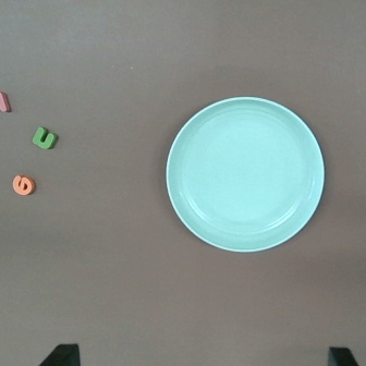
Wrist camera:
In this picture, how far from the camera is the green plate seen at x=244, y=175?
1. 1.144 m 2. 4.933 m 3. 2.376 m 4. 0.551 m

4. 0.551 m

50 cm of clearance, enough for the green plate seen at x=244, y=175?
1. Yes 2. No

1. Yes

